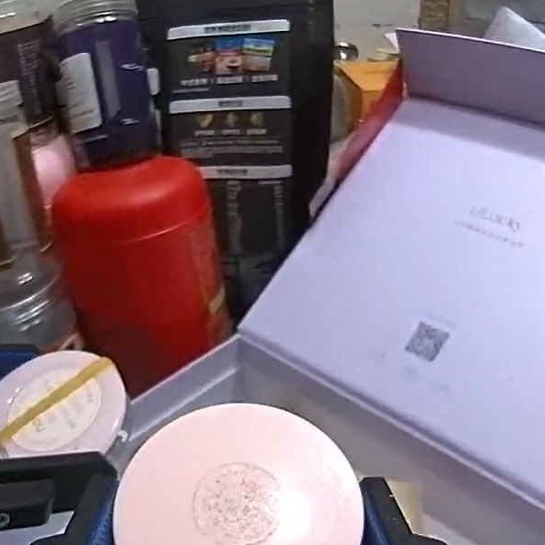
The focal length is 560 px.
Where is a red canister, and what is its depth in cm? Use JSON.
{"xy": [131, 229], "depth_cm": 31.0}
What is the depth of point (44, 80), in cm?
34.3
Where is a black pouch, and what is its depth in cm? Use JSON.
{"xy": [238, 48], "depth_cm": 34.7}
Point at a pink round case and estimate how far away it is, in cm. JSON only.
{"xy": [238, 509], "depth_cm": 10.4}
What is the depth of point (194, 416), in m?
0.118
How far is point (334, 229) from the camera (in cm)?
35.0
